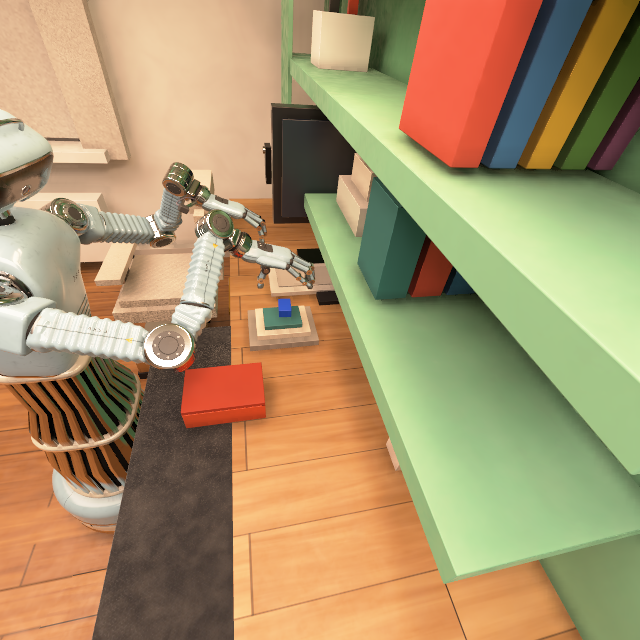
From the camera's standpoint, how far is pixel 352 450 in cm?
83.7

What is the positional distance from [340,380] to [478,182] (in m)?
0.690

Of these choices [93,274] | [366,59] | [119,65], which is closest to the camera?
[366,59]

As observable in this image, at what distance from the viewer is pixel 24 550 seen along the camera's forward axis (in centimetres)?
125.1

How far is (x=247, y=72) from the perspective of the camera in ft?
6.646

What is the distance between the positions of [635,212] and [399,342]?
0.395m

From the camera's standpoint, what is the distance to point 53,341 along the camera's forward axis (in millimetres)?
597

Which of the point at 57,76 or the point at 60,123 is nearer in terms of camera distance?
the point at 57,76

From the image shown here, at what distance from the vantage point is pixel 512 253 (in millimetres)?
289

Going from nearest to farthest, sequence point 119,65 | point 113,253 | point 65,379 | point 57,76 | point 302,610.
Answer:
1. point 302,610
2. point 65,379
3. point 113,253
4. point 57,76
5. point 119,65

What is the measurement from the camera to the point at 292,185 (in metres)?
1.159

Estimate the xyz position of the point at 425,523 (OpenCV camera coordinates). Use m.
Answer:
(0.148, 0.286, 0.467)

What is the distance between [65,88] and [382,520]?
97.47 inches

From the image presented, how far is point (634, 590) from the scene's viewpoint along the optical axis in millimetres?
515

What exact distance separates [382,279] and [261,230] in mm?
513

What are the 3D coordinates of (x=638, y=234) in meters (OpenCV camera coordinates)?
(0.325, -0.087, 0.340)

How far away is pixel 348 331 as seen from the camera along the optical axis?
3.771ft

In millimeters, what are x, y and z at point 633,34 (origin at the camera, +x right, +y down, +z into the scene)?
(335, -305, 356)

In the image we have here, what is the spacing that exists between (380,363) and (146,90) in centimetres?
229.7

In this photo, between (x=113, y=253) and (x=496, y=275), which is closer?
(x=496, y=275)

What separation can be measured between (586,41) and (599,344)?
1.159ft

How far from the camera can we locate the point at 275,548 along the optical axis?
67.3cm

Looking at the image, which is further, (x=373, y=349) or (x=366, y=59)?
(x=366, y=59)
